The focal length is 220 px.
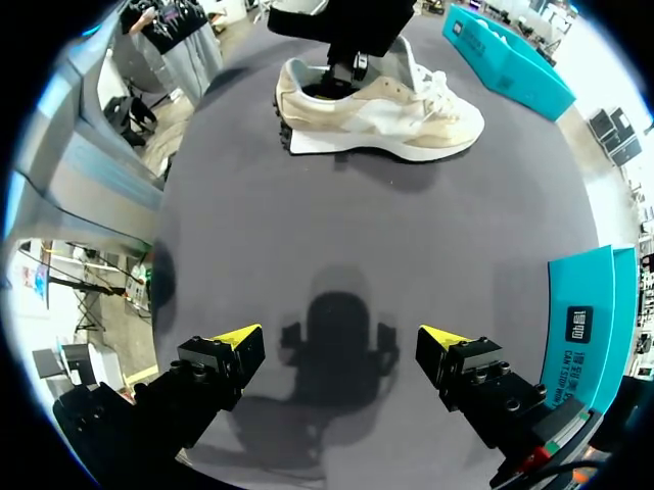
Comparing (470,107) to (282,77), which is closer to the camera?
(282,77)

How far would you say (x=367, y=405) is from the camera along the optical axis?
0.683ft

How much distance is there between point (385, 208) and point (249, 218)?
0.168 meters

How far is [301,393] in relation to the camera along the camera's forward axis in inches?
8.33

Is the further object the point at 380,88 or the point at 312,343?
the point at 312,343

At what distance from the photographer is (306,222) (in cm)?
24.8

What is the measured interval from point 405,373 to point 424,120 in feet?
0.979

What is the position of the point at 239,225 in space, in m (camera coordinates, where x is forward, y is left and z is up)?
(0.248, 0.128, 0.033)

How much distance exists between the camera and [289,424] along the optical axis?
20.2cm

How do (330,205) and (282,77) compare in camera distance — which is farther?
(330,205)

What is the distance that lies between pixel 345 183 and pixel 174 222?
0.261 meters

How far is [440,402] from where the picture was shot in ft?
0.674

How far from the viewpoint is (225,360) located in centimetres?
6.6

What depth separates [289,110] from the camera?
0.660 ft

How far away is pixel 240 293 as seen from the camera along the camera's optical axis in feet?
0.764

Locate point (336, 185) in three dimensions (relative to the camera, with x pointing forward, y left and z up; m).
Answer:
(0.256, 0.006, 0.081)

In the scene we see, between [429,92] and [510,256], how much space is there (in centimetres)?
24.2

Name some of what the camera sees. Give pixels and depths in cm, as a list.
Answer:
- sneaker (380, 105): 18.5 cm
